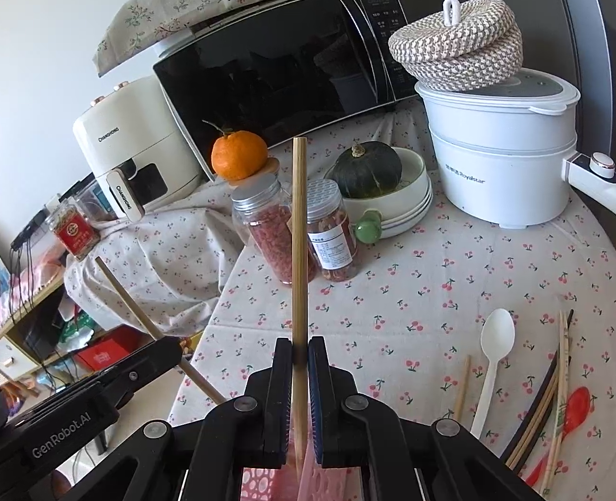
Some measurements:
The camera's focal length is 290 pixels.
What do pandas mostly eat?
Bamboo
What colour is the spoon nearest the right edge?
Red
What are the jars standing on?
A floral tablecloth
Is the air fryer at (128, 146) out past 20 centimeters from the camera? (yes/no)
Yes
Between the white spoon at (493, 356) and the microwave at (281, 65), which is nearer the lens?
The white spoon
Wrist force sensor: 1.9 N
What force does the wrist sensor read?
The wrist sensor reads 1.9 N.
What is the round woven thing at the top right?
It is a woven basket with a lid.
